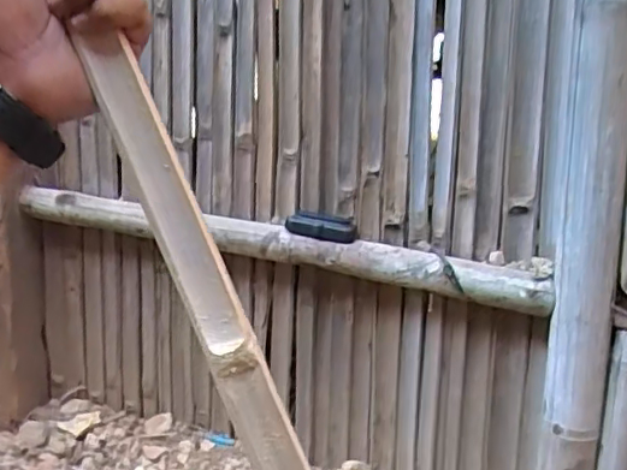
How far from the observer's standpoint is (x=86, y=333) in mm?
1286

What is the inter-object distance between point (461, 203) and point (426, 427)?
0.360 metres

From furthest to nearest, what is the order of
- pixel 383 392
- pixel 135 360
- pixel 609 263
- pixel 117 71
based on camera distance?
pixel 135 360 > pixel 383 392 > pixel 609 263 > pixel 117 71

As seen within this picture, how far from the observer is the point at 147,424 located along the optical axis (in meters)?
1.230

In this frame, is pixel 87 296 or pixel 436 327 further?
pixel 87 296

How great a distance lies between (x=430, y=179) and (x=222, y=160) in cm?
34.8

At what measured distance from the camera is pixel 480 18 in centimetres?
94.7

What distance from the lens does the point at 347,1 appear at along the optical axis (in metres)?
1.012

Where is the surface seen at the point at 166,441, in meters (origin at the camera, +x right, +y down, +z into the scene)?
(-0.255, 0.359, 1.201)

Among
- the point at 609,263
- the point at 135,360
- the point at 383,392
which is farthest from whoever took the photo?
the point at 135,360

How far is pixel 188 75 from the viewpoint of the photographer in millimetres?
1121

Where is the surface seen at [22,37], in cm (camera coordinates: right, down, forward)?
(-14.4, -9.8, 34.1)

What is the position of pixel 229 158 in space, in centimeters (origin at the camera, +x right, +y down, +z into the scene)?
(-13.8, -12.6, 112.4)

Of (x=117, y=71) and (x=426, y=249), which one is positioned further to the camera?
(x=426, y=249)

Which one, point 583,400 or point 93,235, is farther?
point 93,235

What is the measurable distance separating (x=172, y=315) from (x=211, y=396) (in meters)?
0.158

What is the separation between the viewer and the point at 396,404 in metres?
1.105

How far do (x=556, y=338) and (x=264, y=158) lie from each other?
0.511 metres

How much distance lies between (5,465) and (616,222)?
3.395 feet

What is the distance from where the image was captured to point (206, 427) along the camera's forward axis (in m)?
1.222

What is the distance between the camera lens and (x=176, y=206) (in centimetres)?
37.6

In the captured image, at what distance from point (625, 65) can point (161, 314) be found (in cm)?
82.6

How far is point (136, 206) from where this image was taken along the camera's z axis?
115.3 cm
